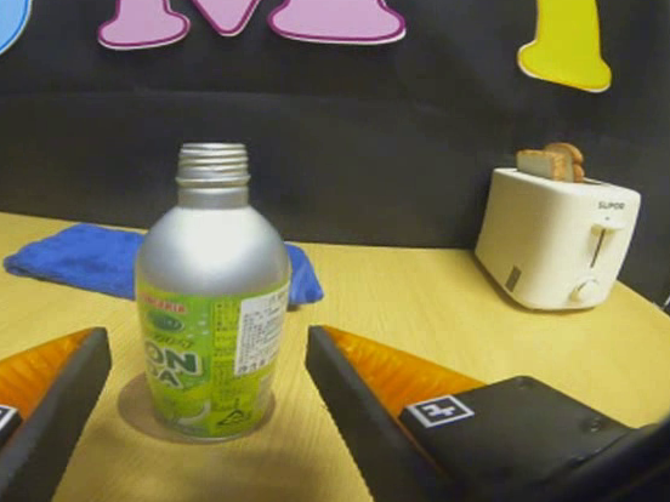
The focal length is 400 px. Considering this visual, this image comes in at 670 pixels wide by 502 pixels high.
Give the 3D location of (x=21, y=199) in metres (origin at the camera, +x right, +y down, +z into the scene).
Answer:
(-0.534, -0.099, 0.529)

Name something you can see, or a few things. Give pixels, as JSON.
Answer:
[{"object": "coaster", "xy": [142, 414]}]

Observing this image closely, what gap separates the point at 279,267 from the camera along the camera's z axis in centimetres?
17.3

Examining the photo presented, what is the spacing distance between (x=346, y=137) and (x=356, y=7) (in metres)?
0.184

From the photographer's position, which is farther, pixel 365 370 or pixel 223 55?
pixel 223 55

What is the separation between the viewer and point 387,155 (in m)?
0.493

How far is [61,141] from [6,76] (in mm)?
170

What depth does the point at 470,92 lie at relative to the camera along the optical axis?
0.453 m

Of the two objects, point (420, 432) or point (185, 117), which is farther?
point (185, 117)

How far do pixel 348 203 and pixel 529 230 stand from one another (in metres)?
0.246

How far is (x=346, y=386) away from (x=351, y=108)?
0.421 m

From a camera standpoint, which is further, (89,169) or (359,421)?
(89,169)

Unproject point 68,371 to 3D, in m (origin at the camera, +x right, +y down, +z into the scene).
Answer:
(-0.074, 0.043, 0.093)

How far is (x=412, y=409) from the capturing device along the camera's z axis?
3.64 inches

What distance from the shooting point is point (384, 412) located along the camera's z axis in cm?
9.7

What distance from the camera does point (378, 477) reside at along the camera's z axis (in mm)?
85

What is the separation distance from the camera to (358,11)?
15.67 inches

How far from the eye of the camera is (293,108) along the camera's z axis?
462mm
